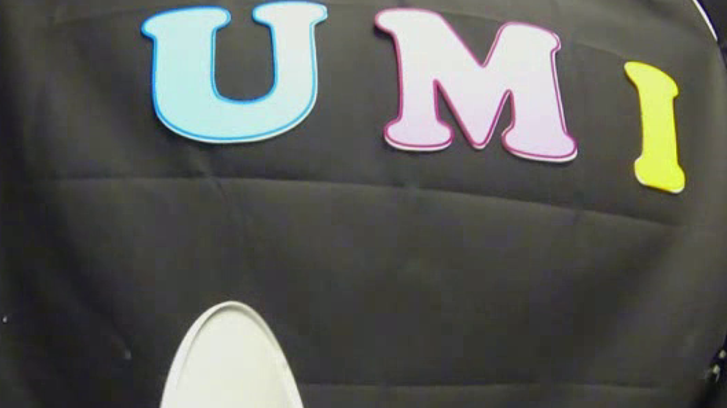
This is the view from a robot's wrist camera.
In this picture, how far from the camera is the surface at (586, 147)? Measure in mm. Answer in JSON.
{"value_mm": 805}
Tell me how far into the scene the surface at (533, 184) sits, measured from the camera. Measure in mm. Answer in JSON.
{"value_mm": 792}
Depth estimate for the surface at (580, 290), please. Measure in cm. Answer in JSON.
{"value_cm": 79.1}
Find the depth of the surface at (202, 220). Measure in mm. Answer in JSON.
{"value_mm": 721}
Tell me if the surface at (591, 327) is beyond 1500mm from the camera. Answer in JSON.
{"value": false}
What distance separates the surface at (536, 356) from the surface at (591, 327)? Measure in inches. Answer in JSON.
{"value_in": 5.5}
